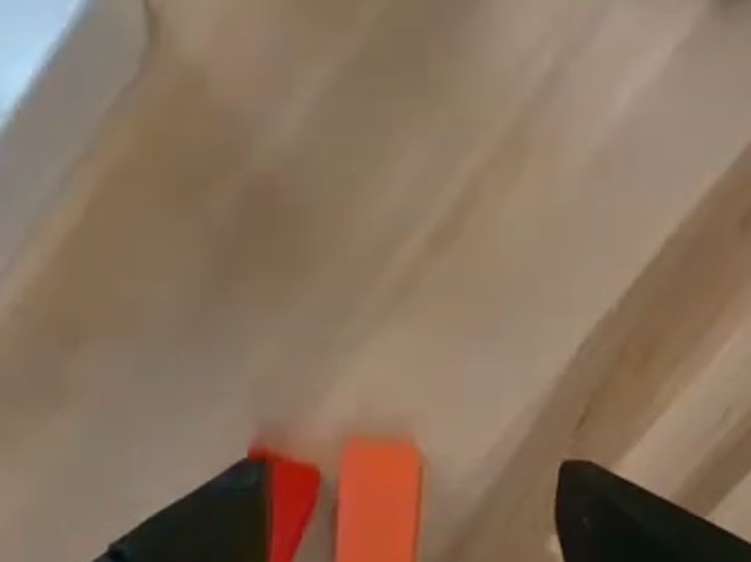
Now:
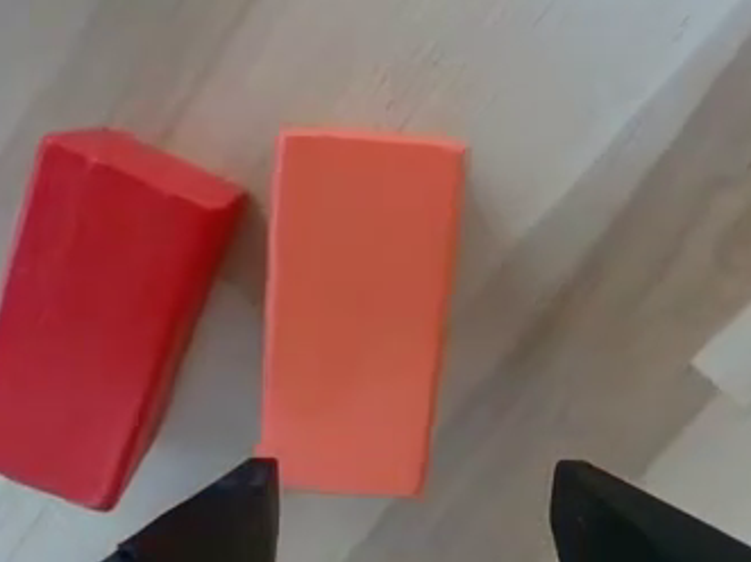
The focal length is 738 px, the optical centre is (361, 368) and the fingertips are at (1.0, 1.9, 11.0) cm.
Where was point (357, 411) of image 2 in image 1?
out of view
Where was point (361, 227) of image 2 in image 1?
[380, 496]
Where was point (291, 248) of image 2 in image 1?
[350, 506]
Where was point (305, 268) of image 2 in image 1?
[356, 514]
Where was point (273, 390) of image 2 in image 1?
out of view
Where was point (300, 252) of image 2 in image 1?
[354, 507]
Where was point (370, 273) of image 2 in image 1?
[384, 516]
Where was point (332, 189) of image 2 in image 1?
[368, 480]
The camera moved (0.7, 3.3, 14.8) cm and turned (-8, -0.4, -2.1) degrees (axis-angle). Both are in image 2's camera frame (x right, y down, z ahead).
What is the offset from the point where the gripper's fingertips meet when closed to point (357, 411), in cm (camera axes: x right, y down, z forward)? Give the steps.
Match in image 1: out of view, so can't triangulate
Depth by eye ≈ 12.2 cm
Right of the camera = (x − centre x) × depth ÷ focal length = (357 − 361) × 12.2 ÷ 738 = -0.1 cm
Down from the camera = (y − centre y) × depth ÷ focal length = (411 − 368) × 12.2 ÷ 738 = 0.7 cm
From the fingertips = (right, down, depth) − fingertips = (-0.1, 0.7, 12.2) − (1.0, 1.9, 11.0) = (-1.1, -1.2, 1.2) cm
Between the fingers? no
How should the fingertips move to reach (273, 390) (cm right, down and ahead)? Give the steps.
Match in image 1: out of view, so can't triangulate
Depth by eye ≈ 12.2 cm
Right of the camera = (x − centre x) × depth ÷ focal length = (273 − 361) × 12.2 ÷ 738 = -1.5 cm
Down from the camera = (y − centre y) × depth ÷ focal length = (390 − 368) × 12.2 ÷ 738 = 0.4 cm
From the fingertips = (right, down, depth) − fingertips = (-1.5, 0.4, 12.2) − (1.0, 1.9, 11.0) = (-2.5, -1.5, 1.2) cm
Between the fingers? no
